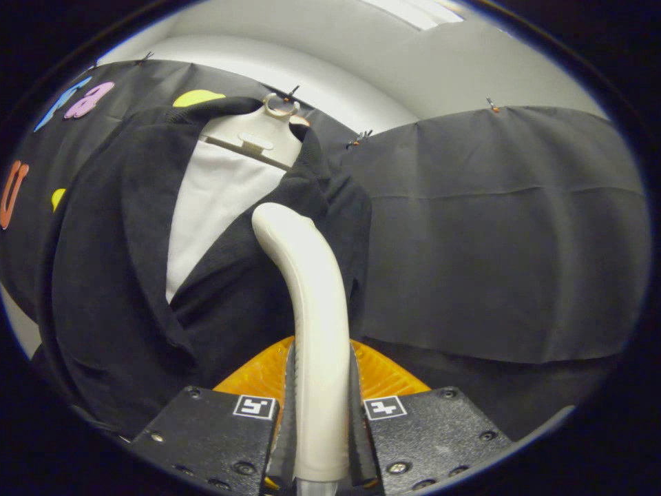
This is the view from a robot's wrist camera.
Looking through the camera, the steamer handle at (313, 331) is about 4.2in away.
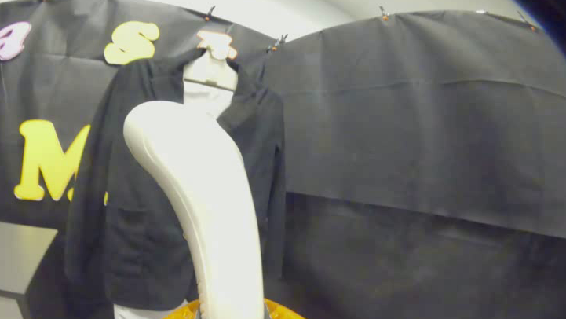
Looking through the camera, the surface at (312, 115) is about 27.0in away.
